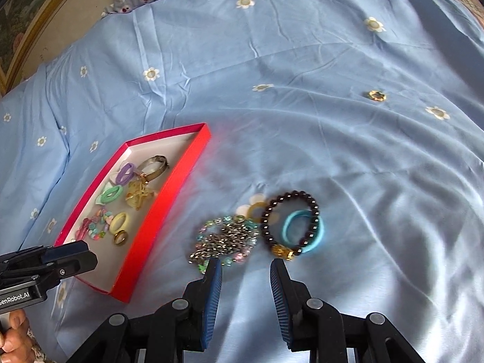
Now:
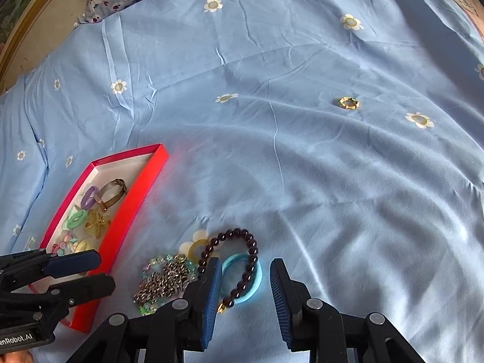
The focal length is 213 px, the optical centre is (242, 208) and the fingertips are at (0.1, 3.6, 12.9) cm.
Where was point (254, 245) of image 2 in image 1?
[314, 202]
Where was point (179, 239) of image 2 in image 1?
[235, 203]
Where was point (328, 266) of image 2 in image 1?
[379, 219]
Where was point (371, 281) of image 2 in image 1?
[414, 230]
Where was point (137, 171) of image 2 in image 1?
[179, 148]
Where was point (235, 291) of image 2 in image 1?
[303, 239]
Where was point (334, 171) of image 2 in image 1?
[374, 146]
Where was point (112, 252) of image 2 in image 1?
[158, 219]
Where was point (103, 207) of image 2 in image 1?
[144, 180]
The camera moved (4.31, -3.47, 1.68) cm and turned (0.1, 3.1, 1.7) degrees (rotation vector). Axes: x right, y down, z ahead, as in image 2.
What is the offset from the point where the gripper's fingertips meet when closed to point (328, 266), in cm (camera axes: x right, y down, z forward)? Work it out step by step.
Match in image 1: (379, 219)
Lens distortion: too large to triangulate
Depth ≈ 13.5 cm
Right of the camera ≈ 6.0 cm
Down from the camera ≈ 4.0 cm
Offset = (right, down, depth) - fingertips = (6.0, 4.0, 13.5) - (0.1, 3.6, 12.9) = (5.9, 0.4, 0.6) cm
Would the fingertips close on that exact spot? no
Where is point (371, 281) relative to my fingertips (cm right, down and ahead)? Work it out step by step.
Match in image 1: (414, 230)
Lens distortion: too large to triangulate
Depth ≈ 11.5 cm
Right of the camera ≈ 8.5 cm
Down from the camera ≈ 4.8 cm
Offset = (right, down, depth) - fingertips = (8.5, 4.8, 11.5) - (0.1, 3.6, 12.9) = (8.4, 1.2, -1.4) cm
Would the fingertips close on that exact spot? no
